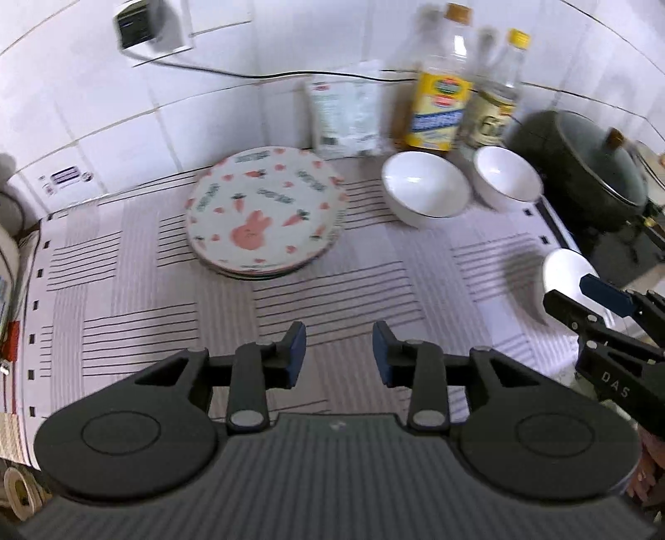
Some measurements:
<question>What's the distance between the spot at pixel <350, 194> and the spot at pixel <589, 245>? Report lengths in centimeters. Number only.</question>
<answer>51.2</answer>
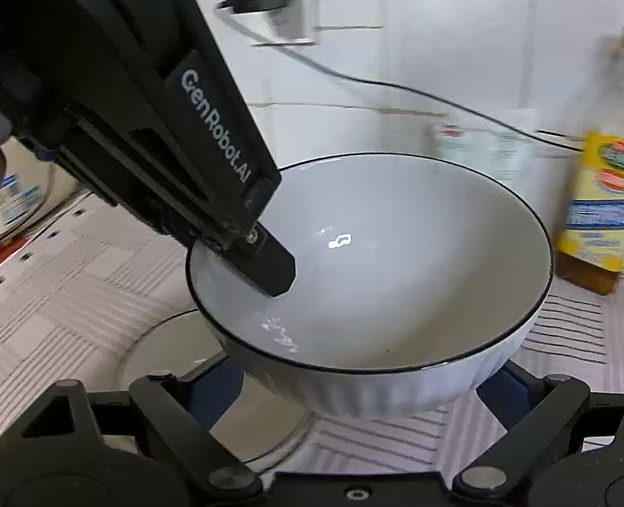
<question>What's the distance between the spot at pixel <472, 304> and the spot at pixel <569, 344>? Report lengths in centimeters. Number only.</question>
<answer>25.3</answer>
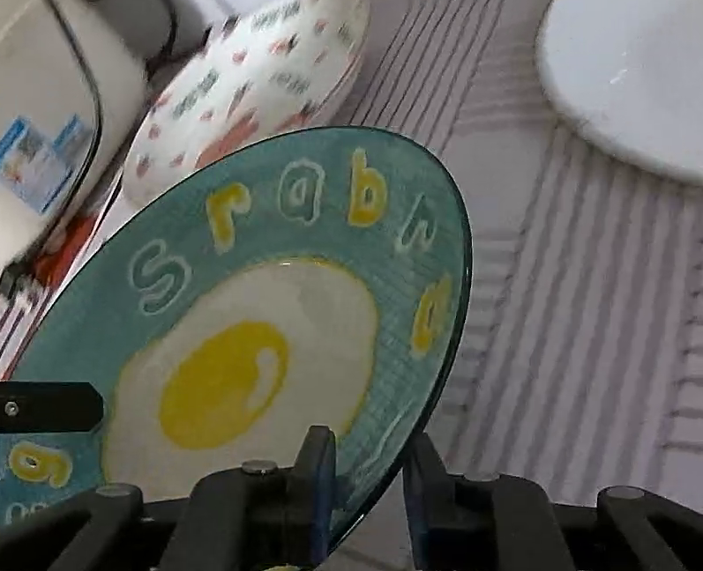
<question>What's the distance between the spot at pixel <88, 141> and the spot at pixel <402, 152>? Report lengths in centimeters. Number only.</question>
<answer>39.5</answer>
